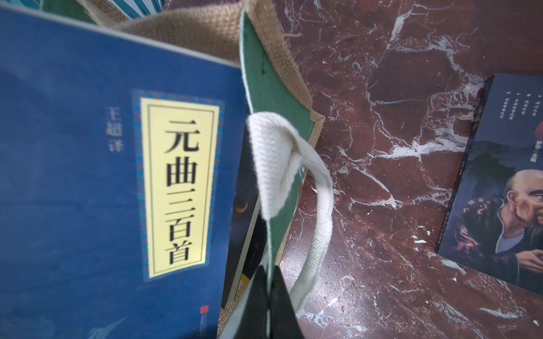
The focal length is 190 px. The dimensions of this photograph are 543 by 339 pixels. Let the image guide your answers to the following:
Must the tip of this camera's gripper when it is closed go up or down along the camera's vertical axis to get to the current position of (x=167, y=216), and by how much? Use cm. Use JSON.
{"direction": "up", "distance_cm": 2.7}

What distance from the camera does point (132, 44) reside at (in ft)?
0.216

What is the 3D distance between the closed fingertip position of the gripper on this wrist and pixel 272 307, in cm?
2.6

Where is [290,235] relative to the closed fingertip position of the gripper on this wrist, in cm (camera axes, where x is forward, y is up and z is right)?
(21.0, -5.2, 3.7)

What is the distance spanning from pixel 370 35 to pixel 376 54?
29 millimetres

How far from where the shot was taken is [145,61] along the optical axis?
0.069m

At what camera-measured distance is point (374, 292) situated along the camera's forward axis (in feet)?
0.862

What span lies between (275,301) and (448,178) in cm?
28.7

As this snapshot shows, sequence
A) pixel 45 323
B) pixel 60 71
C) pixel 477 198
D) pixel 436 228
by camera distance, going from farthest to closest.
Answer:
pixel 436 228, pixel 477 198, pixel 45 323, pixel 60 71

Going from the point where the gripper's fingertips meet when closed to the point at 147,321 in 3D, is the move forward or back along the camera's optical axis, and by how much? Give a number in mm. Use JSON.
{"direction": "forward", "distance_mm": 20}

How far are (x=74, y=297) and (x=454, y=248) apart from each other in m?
0.345

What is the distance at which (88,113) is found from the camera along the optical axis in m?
0.067

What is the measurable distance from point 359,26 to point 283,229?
31.8cm

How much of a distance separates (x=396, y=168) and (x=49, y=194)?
0.321 metres

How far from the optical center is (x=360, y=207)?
0.274 m

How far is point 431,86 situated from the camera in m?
0.251

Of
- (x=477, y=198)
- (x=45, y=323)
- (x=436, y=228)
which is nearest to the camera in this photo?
(x=45, y=323)

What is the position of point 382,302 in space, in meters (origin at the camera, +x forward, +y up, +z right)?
(0.259, -0.173, 0.158)

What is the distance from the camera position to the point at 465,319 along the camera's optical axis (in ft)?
0.754

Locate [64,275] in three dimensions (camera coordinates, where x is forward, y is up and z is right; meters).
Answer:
(0.085, -0.045, -0.090)

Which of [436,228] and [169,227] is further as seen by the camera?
[436,228]

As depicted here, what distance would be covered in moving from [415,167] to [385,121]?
69 mm

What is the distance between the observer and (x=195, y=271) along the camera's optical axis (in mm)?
119

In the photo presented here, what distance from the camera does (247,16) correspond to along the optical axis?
7.7 centimetres

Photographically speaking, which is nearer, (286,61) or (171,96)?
(171,96)

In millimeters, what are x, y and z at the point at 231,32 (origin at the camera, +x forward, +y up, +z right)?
(83, 55, -15)

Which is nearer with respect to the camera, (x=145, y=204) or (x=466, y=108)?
(x=145, y=204)
